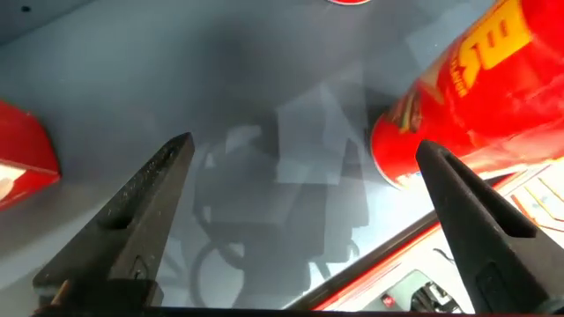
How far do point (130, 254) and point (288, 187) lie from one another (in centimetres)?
13.4

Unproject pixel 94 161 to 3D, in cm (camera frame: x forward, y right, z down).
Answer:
(20.5, -13.3, 0.0)

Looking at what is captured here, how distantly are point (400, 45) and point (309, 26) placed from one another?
0.075 metres

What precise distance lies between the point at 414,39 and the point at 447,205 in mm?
184

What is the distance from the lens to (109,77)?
219 mm

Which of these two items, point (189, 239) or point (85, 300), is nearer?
point (85, 300)

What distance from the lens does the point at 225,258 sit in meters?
0.191

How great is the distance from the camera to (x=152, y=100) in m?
0.215

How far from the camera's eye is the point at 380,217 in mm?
199

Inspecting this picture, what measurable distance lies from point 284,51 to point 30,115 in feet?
0.629

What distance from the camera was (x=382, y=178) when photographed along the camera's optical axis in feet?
0.670

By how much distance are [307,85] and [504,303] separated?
176 millimetres

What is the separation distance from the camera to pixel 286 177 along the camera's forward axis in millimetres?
203

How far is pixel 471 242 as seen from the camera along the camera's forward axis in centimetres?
9.0

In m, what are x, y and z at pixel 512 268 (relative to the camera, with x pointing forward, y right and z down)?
(0.073, 0.059, 0.027)

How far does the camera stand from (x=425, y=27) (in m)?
0.240

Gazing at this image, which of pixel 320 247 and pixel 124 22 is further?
pixel 124 22

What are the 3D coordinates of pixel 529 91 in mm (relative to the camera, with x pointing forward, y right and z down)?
(85, 74, -21)

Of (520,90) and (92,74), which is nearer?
(520,90)

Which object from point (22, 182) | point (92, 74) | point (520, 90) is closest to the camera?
point (520, 90)

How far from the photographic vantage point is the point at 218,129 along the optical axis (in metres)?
0.211

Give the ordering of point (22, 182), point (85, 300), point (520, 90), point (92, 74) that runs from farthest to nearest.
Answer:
point (92, 74)
point (22, 182)
point (520, 90)
point (85, 300)
